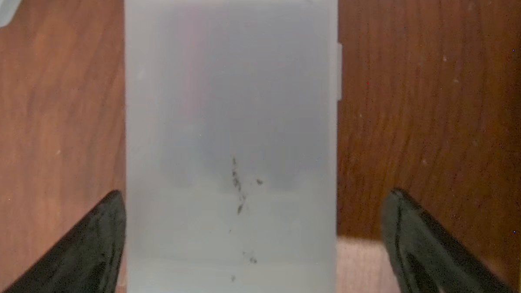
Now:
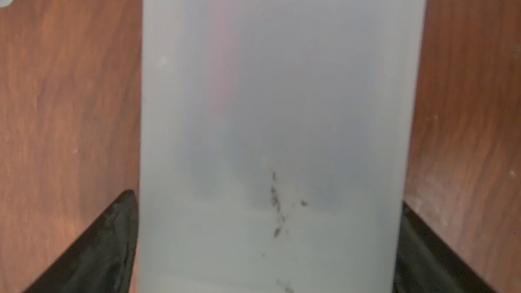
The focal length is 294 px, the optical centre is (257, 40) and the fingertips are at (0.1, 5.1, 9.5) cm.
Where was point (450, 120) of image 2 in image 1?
[372, 118]
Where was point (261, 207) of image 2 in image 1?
[226, 190]
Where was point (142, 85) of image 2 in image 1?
[125, 95]
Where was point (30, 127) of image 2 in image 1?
[19, 132]
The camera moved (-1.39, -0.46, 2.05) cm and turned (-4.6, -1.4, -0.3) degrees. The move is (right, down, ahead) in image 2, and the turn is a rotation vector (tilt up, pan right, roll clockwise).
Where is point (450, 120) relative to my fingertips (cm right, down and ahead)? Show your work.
Same point in image 1: (372, 118)
Lens distortion: small
Without the rotation = (372, 118) rotated by (4.6, 1.4, 0.3) degrees = (378, 94)
Shift in x = 378 - 450 = -72 px
Pixels from centre = 378 - 257 = 121 px
Depth = (focal length * move right - pixels from centre * move ahead) / shift = (294 * (-1.39) - 121 * 2.05) / (-72) = (-408.66 - 248.05) / (-72) = -656.71 / (-72) = 9.1 cm
Right of the camera ~ 6.0 cm
Down from the camera ~ 2.3 cm
Offset = (right, down, depth) - fingertips = (6.0, 2.3, 9.1) - (0.1, 5.1, 9.5) = (5.9, -2.8, -0.4) cm
Between the fingers? no
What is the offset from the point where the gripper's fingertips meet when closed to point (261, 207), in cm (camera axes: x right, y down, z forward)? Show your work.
Same point in image 1: (226, 190)
Lens distortion: small
Without the rotation = (226, 190) rotated by (4.6, 1.4, 0.3) degrees = (234, 161)
Shift in y = 161 - 207 = -46 px
Pixels from centre = 161 - 40 = 121 px
Depth = (focal length * move down - pixels from centre * move ahead) / shift = (294 * (-0.46) - 121 * 2.05) / (-46) = (-135.24 - 248.05) / (-46) = -383.29 / (-46) = 8.3 cm
Right of the camera ~ 0.1 cm
Down from the camera ~ 4.4 cm
Offset = (right, down, depth) - fingertips = (0.1, 4.4, 8.3) - (0.1, 5.1, 9.5) = (0.0, -0.7, -1.2) cm
Between the fingers? maybe
